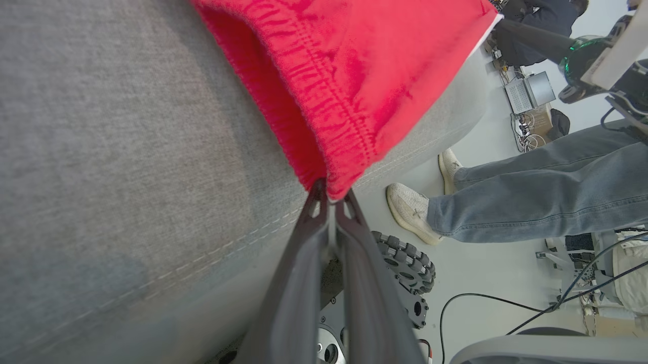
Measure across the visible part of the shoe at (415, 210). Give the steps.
Real size: about 10.9 cm
Edges: (404, 228), (425, 197)
Apparent size = sqrt((425 - 404)^2 + (228 - 197)^2) = 37 px
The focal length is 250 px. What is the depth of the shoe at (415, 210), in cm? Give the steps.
Depth = focal length * real size / apparent size = 250 * 10.9 / 37 = 73.6 cm
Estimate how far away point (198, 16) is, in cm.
9.6
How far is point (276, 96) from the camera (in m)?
0.108
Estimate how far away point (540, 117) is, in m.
2.184
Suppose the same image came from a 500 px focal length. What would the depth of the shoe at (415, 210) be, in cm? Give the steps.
Depth = focal length * real size / apparent size = 500 * 10.9 / 37 = 147.3 cm
